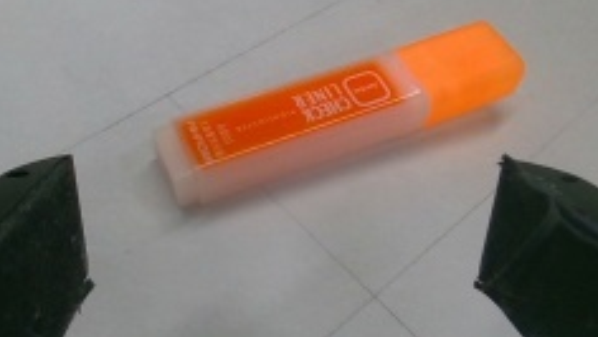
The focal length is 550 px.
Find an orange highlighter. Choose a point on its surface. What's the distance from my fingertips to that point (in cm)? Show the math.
Where the fingertips would meet: pixel (272, 219), depth: about 10.8 cm
Orange highlighter: pixel (262, 138), depth: about 15.2 cm
Ahead = object depth - fingertip depth = 15.2 - 10.8 = 4.4 cm
Right of the fingertips: about -0.1 cm
Down from the fingertips: about -2.4 cm
Total distance = sqrt(ahead^2 + right^2 + down^2) = sqrt(4.4^2 + (-0.1)^2 + (-2.4)^2) = 5.0 cm
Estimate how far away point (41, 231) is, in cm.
8.8
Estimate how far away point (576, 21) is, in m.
0.211
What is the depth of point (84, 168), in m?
0.163
